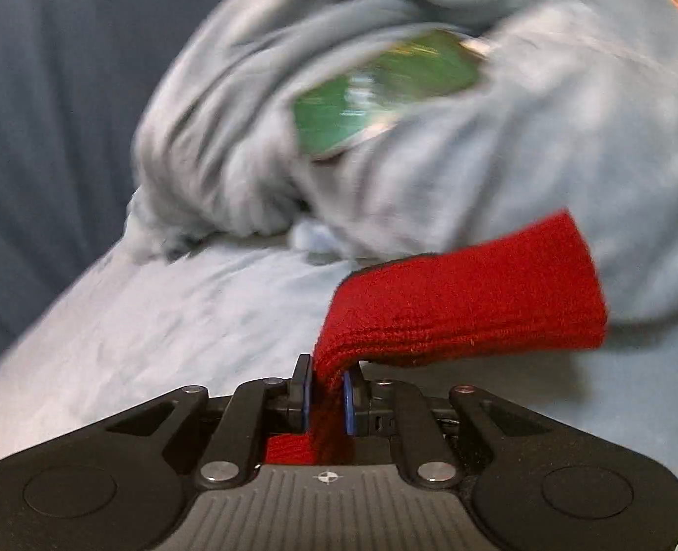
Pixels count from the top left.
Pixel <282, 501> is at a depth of 5 cm.
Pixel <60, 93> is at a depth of 86 cm.
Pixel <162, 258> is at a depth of 73 cm.
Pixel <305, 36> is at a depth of 37 cm.
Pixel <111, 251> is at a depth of 105 cm.
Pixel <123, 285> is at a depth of 74 cm.
